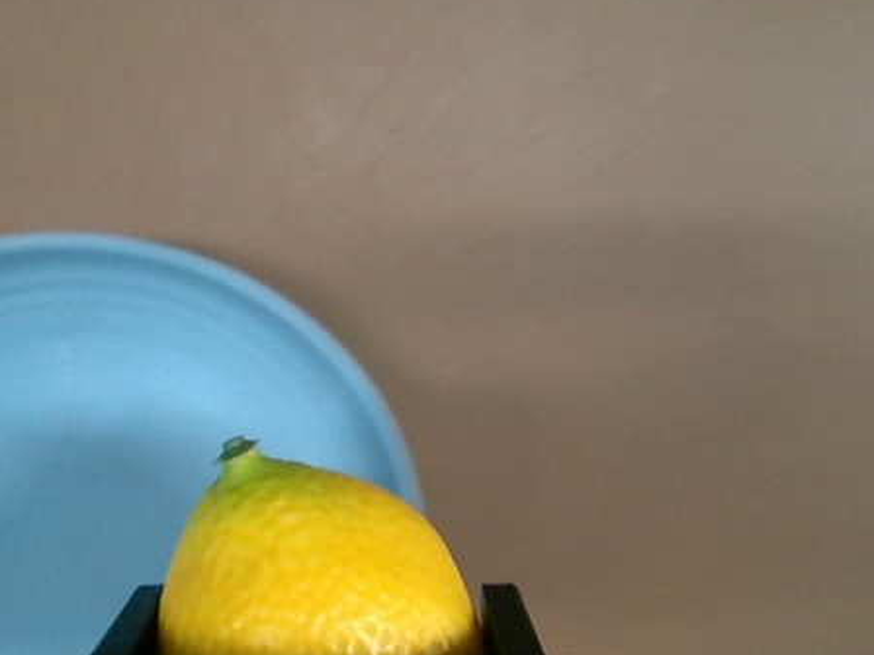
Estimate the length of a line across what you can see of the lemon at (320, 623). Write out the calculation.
Actual span ≈ 5.9 cm
Opposite edges: (159, 623), (480, 623)
Span in pixels = 480 − 159 = 321 px
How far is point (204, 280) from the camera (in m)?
0.223
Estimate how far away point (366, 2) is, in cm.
22.6
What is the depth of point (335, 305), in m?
0.241
